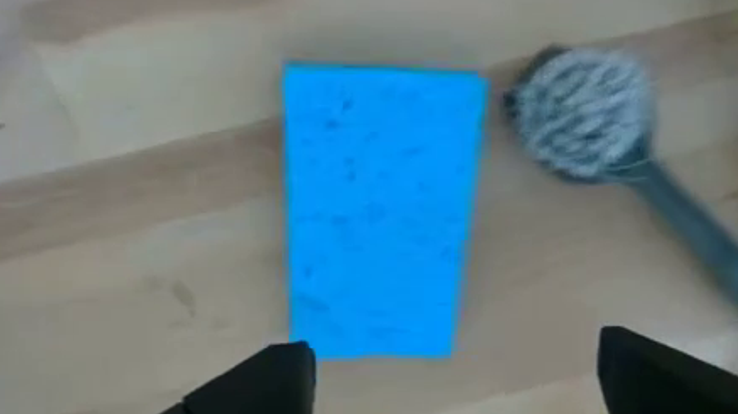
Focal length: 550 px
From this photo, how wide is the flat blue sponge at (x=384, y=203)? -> 6.3 cm
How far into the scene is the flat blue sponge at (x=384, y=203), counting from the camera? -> 18.7 cm
